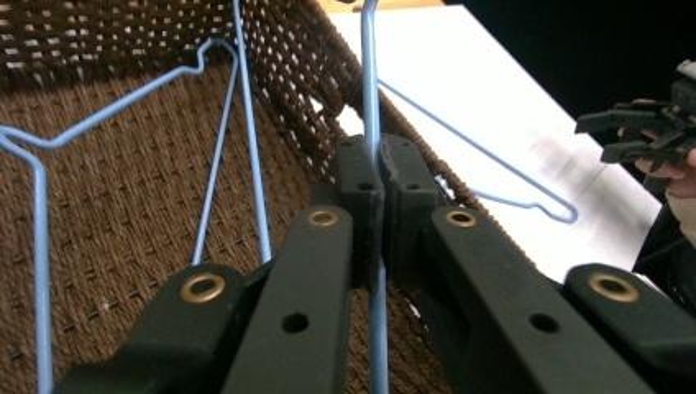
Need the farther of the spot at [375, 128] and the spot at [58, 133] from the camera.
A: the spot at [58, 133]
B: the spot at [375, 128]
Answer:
A
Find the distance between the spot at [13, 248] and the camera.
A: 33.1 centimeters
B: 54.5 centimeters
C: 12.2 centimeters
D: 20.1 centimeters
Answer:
D
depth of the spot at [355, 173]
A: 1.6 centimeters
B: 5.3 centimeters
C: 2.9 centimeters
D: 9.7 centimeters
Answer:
D
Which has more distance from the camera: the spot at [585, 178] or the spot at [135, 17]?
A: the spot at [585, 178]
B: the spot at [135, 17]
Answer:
A
